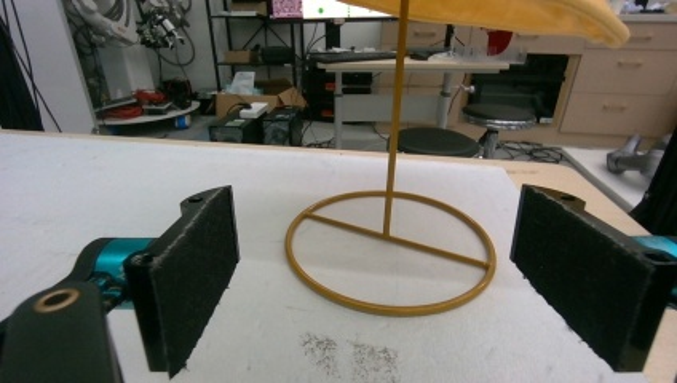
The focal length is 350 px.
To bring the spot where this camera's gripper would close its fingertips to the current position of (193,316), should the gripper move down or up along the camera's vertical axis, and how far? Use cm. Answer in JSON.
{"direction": "down", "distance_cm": 2.1}

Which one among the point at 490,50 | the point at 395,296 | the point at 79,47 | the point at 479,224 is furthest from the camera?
the point at 79,47

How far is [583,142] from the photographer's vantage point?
7.929 ft

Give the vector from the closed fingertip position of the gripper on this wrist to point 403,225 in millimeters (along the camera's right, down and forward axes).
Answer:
(46, 23, 183)

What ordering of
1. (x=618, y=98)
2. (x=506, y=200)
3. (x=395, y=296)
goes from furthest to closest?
(x=618, y=98) → (x=506, y=200) → (x=395, y=296)

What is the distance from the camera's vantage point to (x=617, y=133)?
2.35 meters

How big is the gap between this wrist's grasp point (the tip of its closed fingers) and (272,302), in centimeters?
13.0

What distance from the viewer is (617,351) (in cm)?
6.9

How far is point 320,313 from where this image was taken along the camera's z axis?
208mm

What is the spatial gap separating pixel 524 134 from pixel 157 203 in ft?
8.64

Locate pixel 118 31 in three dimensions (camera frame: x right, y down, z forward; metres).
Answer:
(-1.506, -1.097, 2.360)

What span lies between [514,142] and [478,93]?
47.2 centimetres

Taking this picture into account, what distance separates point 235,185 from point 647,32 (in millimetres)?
2811

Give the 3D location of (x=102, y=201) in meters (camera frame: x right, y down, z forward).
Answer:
(-0.224, 0.010, 0.327)

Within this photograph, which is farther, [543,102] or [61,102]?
[543,102]

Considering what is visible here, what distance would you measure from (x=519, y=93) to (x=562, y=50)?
347 mm

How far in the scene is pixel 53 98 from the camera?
1.93 metres

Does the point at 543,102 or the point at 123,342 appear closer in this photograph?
the point at 123,342

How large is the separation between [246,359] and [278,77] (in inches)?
119.54

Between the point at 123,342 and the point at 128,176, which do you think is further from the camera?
the point at 128,176

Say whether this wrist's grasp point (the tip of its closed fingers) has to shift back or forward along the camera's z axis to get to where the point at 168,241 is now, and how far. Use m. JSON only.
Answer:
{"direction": "back", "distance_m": 0.043}

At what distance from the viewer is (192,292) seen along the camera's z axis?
0.07 m

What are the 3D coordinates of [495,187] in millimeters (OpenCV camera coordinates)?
(165, -4, 364)

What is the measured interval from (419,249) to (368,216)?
61mm

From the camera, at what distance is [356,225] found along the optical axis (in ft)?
0.97

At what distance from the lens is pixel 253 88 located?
2.63 metres

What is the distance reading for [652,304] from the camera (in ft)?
0.21
